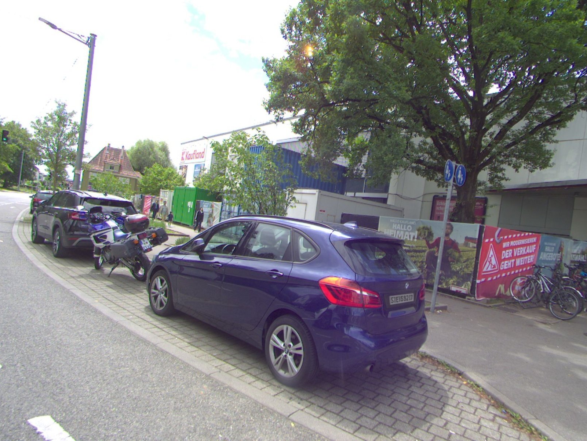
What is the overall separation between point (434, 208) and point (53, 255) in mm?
21928

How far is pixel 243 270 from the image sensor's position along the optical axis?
4011 millimetres

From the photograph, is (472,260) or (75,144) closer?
(472,260)

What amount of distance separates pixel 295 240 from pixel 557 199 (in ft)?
68.0

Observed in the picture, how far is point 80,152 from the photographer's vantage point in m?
18.0

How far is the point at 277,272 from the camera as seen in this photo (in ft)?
12.2

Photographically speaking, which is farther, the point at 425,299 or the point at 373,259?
the point at 373,259

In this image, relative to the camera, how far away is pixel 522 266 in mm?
10511

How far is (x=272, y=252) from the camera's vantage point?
14.6 feet

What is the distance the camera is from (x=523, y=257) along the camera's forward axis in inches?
414

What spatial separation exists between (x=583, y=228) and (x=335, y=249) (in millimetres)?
20155

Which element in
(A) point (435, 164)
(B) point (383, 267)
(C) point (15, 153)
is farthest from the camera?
(C) point (15, 153)

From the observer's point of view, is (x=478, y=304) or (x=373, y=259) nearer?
(x=373, y=259)

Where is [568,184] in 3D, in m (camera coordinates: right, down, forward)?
(13.19, -1.68, 16.58)

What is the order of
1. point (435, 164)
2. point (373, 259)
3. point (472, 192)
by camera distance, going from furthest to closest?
1. point (435, 164)
2. point (472, 192)
3. point (373, 259)

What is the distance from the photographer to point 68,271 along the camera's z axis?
779 cm

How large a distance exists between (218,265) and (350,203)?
43.1 ft

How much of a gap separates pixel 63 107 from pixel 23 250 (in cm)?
1232

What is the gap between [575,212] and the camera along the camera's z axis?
704 inches

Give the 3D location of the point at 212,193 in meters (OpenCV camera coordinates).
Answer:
(-6.10, -2.00, 28.26)

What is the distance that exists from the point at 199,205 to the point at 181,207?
11.6ft

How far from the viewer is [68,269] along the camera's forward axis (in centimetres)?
807

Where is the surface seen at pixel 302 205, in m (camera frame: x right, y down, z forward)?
(0.46, -0.63, 16.51)
